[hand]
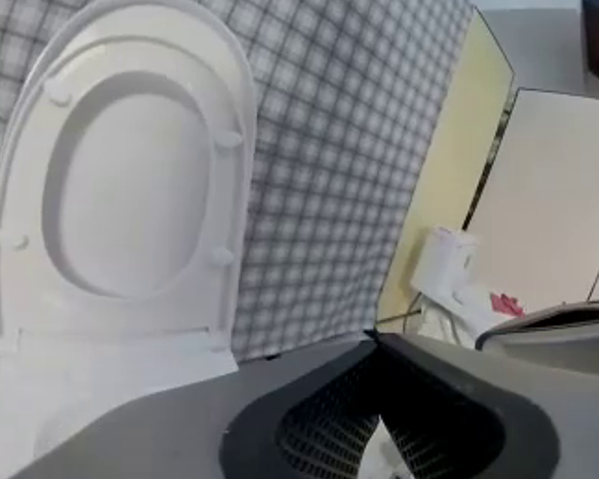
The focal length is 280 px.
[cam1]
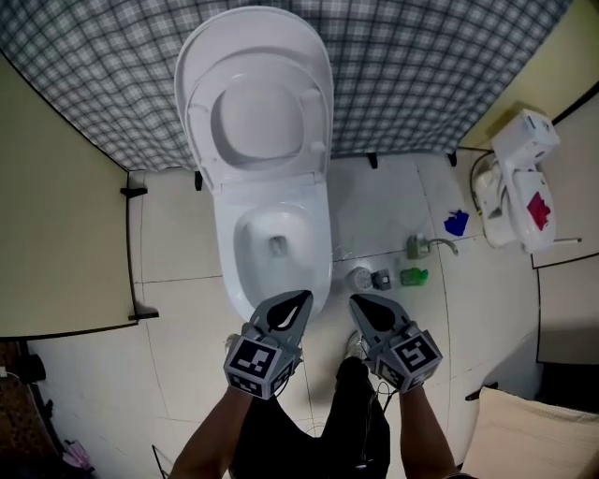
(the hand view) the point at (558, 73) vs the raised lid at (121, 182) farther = the point at (558, 73)
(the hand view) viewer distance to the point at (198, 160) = 0.438 metres
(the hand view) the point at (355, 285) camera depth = 1.175 metres
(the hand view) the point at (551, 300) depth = 1.276 metres
